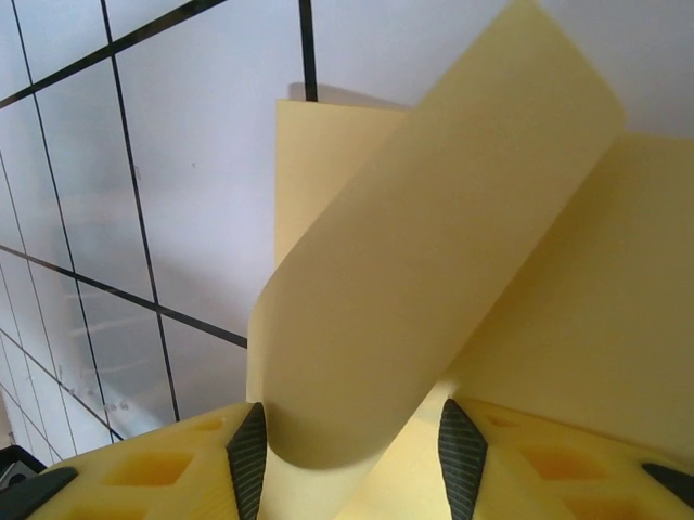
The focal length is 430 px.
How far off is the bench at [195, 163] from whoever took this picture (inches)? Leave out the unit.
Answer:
5.3
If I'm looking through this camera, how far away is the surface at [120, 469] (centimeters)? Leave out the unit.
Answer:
6.5
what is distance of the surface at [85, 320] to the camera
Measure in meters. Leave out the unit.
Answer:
0.249
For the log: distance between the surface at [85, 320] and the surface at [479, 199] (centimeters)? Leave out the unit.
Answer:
25.6
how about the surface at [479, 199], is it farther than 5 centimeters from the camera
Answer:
yes
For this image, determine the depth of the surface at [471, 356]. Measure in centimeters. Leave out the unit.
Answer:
8.5
